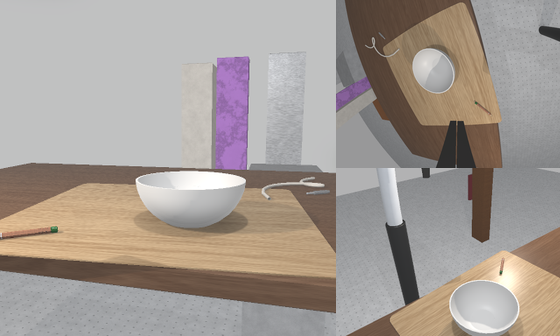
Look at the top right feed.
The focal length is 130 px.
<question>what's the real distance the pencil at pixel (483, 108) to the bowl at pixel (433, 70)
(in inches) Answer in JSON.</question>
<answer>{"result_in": 9.3}</answer>
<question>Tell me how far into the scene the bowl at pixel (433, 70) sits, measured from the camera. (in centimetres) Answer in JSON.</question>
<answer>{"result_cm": 48.7}</answer>
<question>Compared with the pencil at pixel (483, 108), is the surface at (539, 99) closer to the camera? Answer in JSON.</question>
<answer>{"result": false}</answer>
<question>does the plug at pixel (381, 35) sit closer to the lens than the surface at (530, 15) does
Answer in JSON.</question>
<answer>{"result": true}</answer>
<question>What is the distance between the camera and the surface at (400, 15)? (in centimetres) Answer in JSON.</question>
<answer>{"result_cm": 44.3}</answer>
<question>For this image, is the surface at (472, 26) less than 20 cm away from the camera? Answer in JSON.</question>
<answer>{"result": false}</answer>
